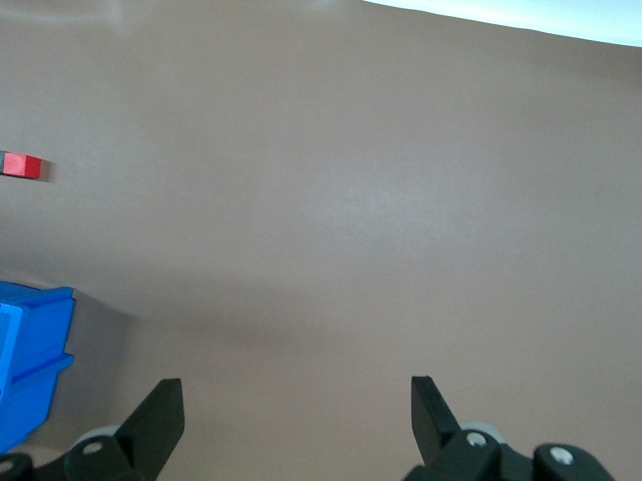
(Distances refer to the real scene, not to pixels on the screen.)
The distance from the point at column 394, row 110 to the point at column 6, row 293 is 0.691 m.
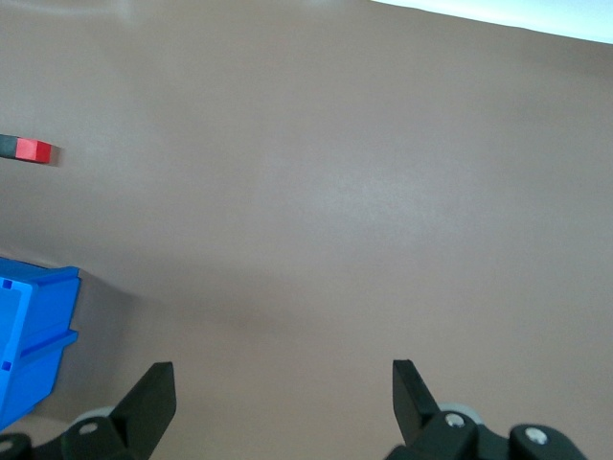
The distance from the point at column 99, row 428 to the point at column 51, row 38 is 0.827 m.
